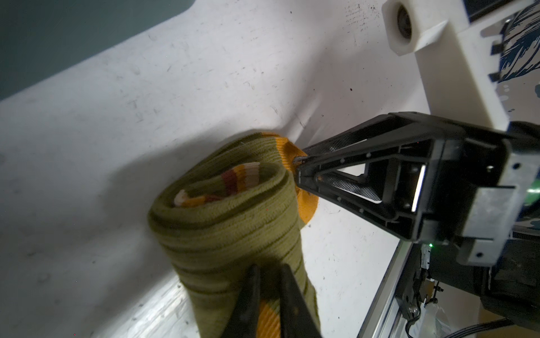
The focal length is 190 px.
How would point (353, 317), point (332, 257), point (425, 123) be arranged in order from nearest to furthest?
point (425, 123)
point (332, 257)
point (353, 317)

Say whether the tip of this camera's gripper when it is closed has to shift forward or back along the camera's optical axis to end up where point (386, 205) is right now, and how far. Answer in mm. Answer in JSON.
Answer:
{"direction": "forward", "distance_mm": 27}

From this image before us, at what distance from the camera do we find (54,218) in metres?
0.08

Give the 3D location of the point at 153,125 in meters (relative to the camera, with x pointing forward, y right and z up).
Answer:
(0.096, -0.058, 0.019)

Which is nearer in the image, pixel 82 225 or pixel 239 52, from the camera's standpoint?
pixel 82 225

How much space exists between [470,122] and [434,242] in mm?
67

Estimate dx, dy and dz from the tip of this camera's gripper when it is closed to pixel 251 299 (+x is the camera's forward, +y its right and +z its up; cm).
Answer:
(-2.5, -0.6, 0.5)

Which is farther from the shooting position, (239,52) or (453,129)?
(239,52)

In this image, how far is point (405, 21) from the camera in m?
0.10

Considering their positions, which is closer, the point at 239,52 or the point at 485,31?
the point at 485,31

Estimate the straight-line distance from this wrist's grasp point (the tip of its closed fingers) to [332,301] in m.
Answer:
0.14

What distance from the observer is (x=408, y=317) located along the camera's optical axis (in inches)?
10.89

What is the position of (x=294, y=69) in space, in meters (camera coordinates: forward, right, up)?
(0.152, 0.021, 0.072)

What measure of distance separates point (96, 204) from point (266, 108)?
107 millimetres

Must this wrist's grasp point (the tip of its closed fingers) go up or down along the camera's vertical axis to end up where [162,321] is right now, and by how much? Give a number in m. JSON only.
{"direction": "down", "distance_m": 0.030}

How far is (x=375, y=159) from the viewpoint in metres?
0.11

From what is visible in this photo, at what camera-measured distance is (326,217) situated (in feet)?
0.60

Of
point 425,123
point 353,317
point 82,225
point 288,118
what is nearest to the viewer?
point 82,225

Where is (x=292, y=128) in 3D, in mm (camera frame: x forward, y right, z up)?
(152, 20, 28)

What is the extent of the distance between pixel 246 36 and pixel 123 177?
0.11m

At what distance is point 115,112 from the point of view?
0.09 meters

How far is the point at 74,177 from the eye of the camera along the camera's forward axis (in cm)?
8.1

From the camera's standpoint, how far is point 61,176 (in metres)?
0.08

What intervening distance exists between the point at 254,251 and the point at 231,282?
0.02m

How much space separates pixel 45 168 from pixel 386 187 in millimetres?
171

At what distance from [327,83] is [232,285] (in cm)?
16.9

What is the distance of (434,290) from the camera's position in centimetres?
34.5
